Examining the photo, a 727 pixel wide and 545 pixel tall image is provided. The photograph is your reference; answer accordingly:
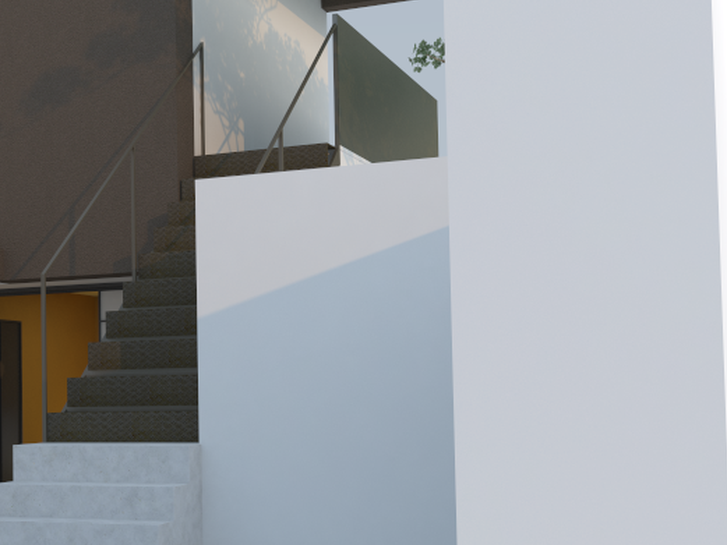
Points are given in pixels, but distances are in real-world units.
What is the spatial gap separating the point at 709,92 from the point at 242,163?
747cm

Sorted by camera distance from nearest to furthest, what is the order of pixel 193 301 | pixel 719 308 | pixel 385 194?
pixel 719 308 < pixel 385 194 < pixel 193 301

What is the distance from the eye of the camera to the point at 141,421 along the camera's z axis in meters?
7.22

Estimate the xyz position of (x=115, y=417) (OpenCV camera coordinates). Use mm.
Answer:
(-1491, 871, 7275)

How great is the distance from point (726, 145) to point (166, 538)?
4256 mm

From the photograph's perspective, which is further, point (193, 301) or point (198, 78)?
point (198, 78)

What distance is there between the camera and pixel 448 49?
96.3 inches

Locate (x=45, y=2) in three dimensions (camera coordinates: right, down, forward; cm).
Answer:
(-259, -220, 995)

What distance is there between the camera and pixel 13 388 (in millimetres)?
11892

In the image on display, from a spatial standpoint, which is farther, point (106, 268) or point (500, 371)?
point (106, 268)

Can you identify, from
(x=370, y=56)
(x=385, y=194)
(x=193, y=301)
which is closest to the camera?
(x=385, y=194)

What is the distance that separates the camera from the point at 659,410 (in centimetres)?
227

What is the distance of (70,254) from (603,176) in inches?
309

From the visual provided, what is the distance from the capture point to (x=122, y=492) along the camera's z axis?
6621 mm

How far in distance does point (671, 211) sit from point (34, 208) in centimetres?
820

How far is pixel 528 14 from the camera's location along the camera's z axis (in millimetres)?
2407

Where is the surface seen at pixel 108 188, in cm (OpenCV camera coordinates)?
(-201, -66, 964)

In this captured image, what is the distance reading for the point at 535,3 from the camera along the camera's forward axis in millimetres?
2405

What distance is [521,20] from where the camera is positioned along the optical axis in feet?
7.91

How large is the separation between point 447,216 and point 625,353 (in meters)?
4.31

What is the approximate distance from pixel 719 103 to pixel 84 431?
216 inches

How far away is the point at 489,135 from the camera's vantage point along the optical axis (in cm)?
241

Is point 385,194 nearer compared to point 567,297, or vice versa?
point 567,297
